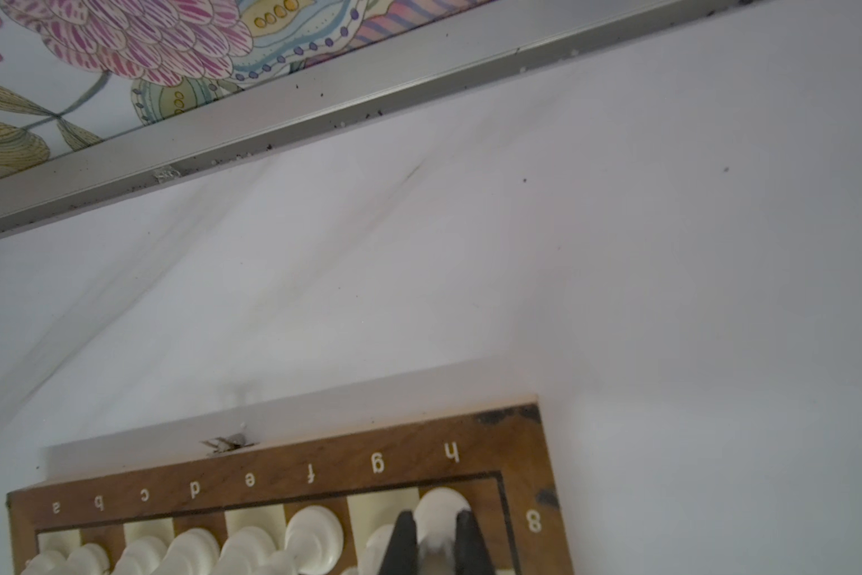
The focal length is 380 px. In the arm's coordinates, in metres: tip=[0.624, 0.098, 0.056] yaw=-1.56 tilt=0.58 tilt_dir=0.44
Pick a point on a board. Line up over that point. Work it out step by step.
Board: pixel (366, 474)
Where the gripper would land: (442, 505)
Offset right in the picture: about -0.027 m
Offset up in the picture: about 0.004 m
Picture right, in the arm's axes = (cos(yaw), sin(yaw)) = (cos(-1.56), sin(-1.56)) = (0.011, -1.000)
Picture up, in the arm's axes = (-sin(yaw), cos(yaw)) = (1.000, 0.011)
Move = offset right * picture right + offset up * picture up = -0.027 * (0.011, -1.000) + 0.004 * (1.000, 0.011) = (0.004, 0.027) m
New position = tip + move = (0.624, 0.098) + (0.004, 0.027) = (0.628, 0.125) m
Distance to move = sqrt(0.004^2 + 0.027^2) = 0.027 m
Already lined up (within 0.02 m)? 0.027 >= 0.02, so no
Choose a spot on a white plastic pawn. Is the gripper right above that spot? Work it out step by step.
White plastic pawn: pixel (310, 556)
Where the gripper would land: (442, 505)
Offset right in the picture: about -0.041 m
Offset up in the picture: about -0.017 m
Picture right, in the arm's axes = (cos(yaw), sin(yaw)) = (cos(-1.56), sin(-1.56)) = (0.011, -1.000)
Picture up, in the arm's axes = (-sin(yaw), cos(yaw)) = (1.000, 0.011)
Move = offset right * picture right + offset up * picture up = -0.041 * (0.011, -1.000) + (-0.017) * (1.000, 0.011) = (-0.017, 0.041) m
New position = tip + move = (0.624, 0.098) + (-0.017, 0.041) = (0.607, 0.139) m
Distance to move = sqrt((-0.017)^2 + 0.041^2) = 0.044 m
Lined up (within 0.02 m)? 0.044 >= 0.02, so no
